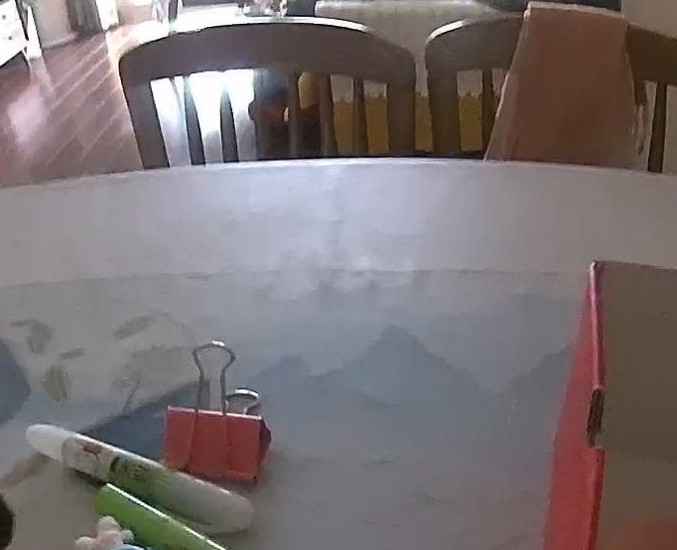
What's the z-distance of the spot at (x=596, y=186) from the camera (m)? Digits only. 0.604
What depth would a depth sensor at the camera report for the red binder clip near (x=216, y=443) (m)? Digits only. 0.351
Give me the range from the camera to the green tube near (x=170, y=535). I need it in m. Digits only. 0.305
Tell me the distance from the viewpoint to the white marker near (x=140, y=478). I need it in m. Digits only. 0.334
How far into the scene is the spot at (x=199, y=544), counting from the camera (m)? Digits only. 0.299
